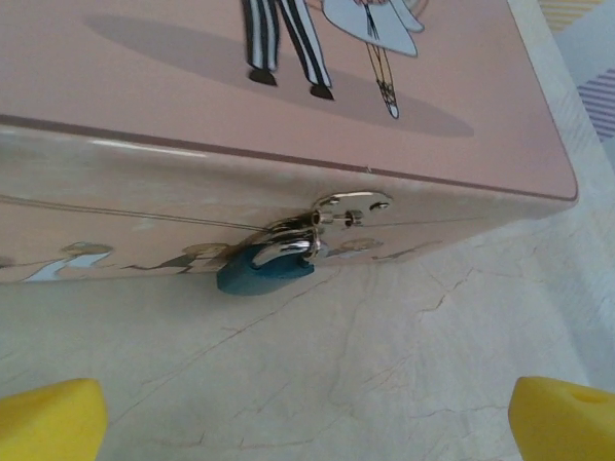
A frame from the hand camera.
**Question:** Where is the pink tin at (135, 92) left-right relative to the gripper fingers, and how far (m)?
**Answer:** Maybe 0.026 metres left.

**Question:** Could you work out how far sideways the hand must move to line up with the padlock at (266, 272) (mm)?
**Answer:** Approximately 12 millimetres left.

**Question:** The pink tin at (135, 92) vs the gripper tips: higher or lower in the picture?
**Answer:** The pink tin at (135, 92) is higher in the picture.

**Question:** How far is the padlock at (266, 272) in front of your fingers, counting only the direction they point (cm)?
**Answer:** 3.9 centimetres from the fingertips.

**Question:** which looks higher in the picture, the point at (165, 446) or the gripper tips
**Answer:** In the picture, the gripper tips appear higher than the point at (165, 446).

